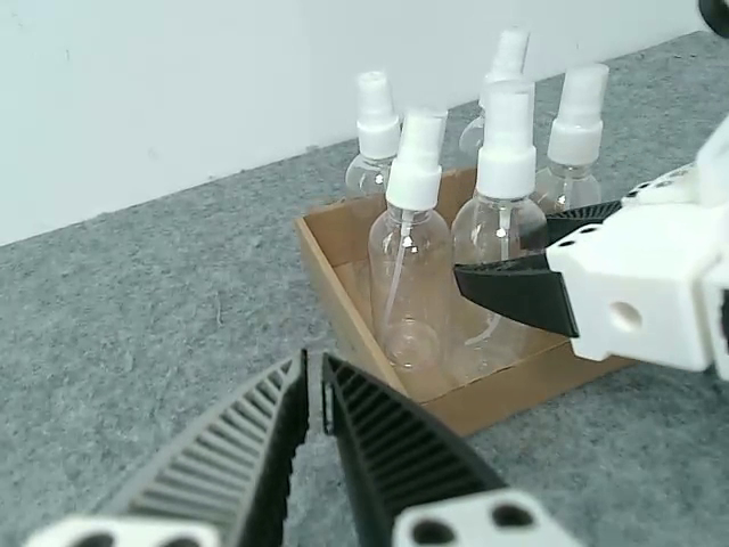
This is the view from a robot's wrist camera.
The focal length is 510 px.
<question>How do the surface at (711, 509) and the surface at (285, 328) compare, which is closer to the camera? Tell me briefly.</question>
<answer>That would be the surface at (711, 509).</answer>
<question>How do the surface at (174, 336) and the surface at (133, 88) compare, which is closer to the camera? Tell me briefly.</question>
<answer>That would be the surface at (174, 336).</answer>
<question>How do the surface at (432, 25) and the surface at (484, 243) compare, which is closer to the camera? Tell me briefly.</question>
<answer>That would be the surface at (484, 243).</answer>
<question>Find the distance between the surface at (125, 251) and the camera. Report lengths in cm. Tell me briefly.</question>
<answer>It's about 40.3 cm away.</answer>
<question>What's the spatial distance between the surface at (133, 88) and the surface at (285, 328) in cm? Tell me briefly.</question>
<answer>I'd say 23.3 cm.</answer>
